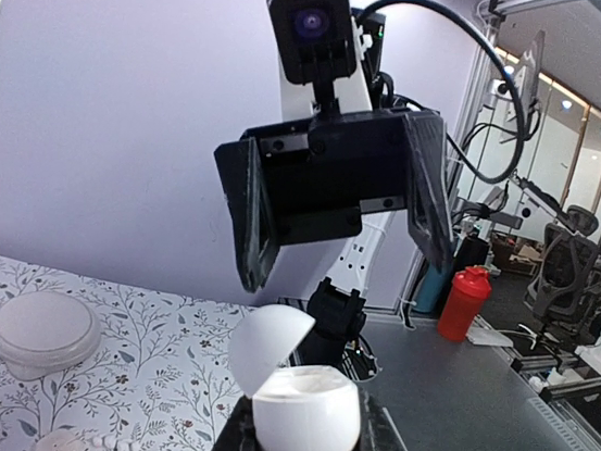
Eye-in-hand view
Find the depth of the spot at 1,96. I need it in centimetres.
55.2 centimetres.

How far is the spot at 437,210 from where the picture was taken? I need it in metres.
0.141 metres.

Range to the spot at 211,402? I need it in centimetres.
45.3 centimetres.

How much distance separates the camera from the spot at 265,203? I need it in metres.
0.199 metres.

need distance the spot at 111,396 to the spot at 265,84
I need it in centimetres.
56.4 centimetres.

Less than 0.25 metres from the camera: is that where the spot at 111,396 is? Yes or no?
No.

